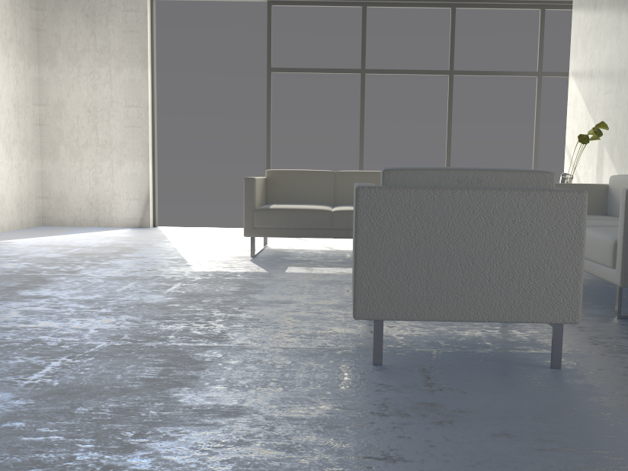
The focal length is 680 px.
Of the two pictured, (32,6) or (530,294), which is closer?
(530,294)

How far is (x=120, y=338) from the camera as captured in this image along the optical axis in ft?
8.43

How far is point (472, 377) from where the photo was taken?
6.92 feet

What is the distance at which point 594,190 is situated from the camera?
15.3 feet

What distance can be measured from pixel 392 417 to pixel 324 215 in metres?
3.29

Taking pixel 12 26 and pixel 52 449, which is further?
pixel 12 26

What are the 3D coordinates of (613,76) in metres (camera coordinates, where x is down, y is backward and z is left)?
(-1.24, -5.20, -2.33)

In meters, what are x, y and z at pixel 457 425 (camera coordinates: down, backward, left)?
(0.48, -1.70, -0.37)

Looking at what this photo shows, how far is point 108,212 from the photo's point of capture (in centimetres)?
750

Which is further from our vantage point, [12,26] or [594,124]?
[12,26]

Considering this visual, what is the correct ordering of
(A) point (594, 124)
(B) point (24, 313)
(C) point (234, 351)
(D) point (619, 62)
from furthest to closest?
(A) point (594, 124) > (D) point (619, 62) > (B) point (24, 313) > (C) point (234, 351)

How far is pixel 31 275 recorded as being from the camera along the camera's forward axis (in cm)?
407

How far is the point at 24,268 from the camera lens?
434cm

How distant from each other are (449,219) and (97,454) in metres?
1.25

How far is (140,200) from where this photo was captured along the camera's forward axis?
7.47 m

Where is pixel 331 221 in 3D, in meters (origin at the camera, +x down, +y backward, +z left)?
(-0.10, -4.99, -0.13)

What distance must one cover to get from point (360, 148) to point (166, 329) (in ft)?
16.5

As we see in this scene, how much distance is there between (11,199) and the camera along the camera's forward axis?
688 cm

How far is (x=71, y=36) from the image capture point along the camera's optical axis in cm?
735

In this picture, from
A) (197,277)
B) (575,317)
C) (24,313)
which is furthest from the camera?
(197,277)

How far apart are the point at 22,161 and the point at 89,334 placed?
5.08 m

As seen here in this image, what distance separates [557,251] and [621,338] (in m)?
0.75

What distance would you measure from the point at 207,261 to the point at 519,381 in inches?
120
